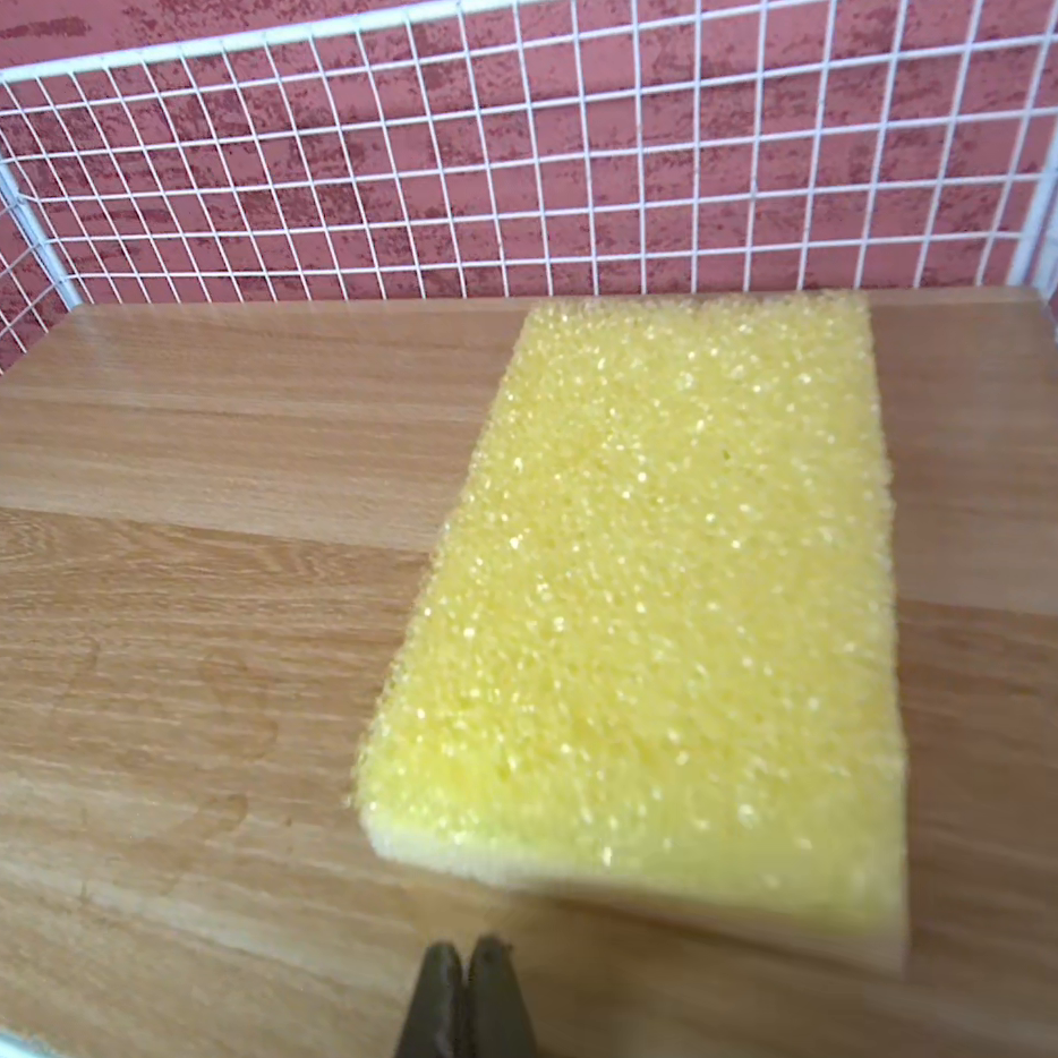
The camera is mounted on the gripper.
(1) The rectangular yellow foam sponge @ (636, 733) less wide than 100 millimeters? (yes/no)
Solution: yes
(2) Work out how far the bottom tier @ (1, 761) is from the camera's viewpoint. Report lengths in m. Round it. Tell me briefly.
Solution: The depth of the bottom tier @ (1, 761) is 0.14 meters.
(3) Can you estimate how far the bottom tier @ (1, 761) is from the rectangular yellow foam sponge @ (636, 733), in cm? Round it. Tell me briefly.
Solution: From the rectangular yellow foam sponge @ (636, 733) to the bottom tier @ (1, 761) it is 12 centimeters.
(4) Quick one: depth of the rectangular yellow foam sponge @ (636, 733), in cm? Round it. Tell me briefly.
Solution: The range from the camera to the rectangular yellow foam sponge @ (636, 733) is 10 centimeters.
